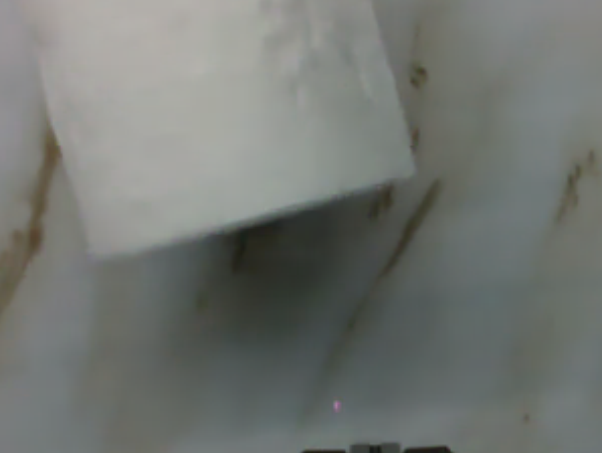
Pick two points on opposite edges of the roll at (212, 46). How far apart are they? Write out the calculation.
Real size: about 11.2 cm
Edge pixels: (45, 95), (371, 1)
Apparent size = sqrt((371 - 45)^2 + (95 - 1)^2) = 339 px
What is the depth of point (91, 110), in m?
0.274
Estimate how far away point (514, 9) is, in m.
0.360
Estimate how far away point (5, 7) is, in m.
0.374
